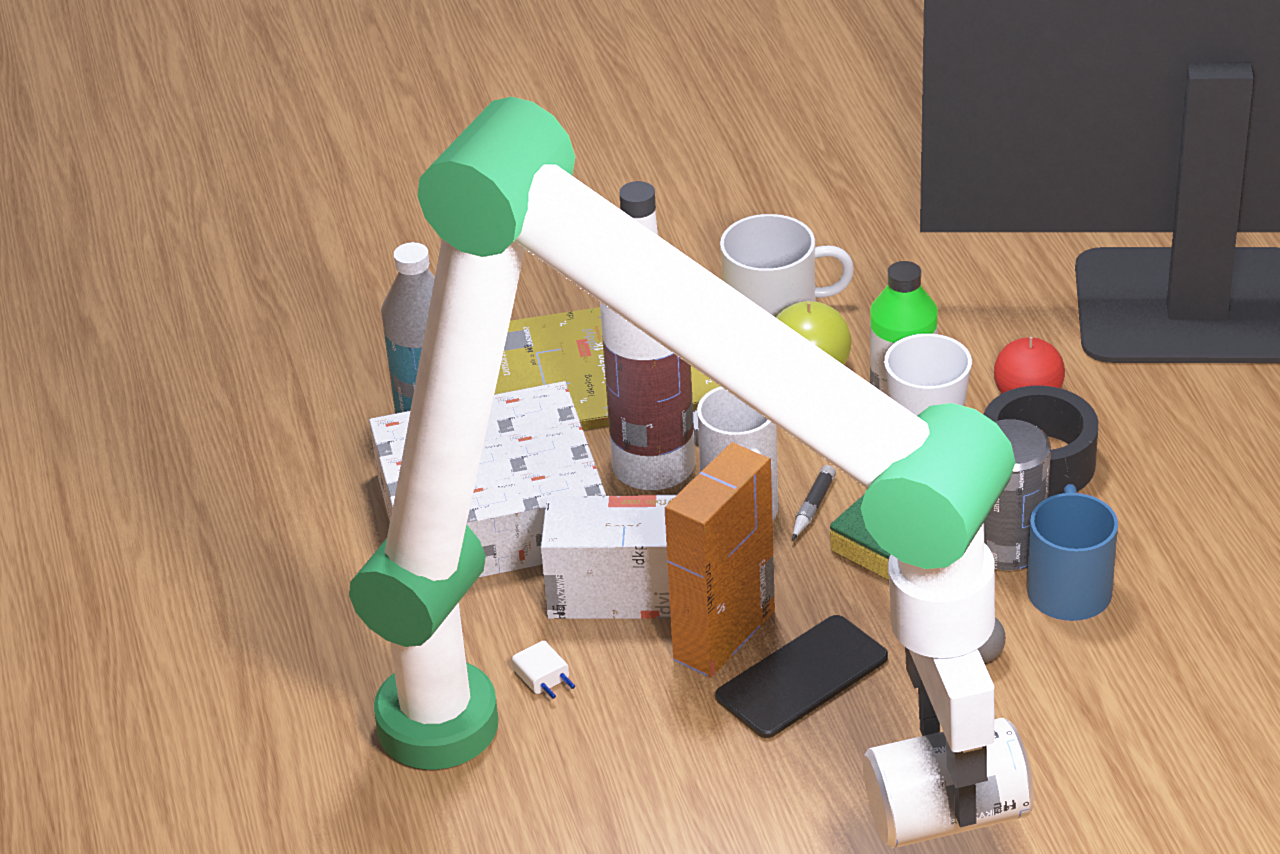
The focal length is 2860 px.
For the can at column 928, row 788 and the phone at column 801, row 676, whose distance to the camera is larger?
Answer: In this photo, of the can at column 928, row 788 and the phone at column 801, row 676, the more distant one is the phone.
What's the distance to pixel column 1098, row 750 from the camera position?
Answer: Relative to the camera, pixel column 1098, row 750 sits at a depth of 2.29 m.
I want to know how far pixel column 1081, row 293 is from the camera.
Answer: The camera sees pixel column 1081, row 293 at a depth of 2.73 m.
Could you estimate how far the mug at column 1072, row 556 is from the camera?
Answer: In camera coordinates, the mug at column 1072, row 556 has a depth of 2.36 m.
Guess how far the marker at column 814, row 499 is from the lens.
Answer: The marker at column 814, row 499 sits 2.52 m from the camera.
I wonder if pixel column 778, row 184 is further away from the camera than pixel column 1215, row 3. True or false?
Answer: True.
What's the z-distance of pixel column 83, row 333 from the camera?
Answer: The depth of pixel column 83, row 333 is 2.77 m.
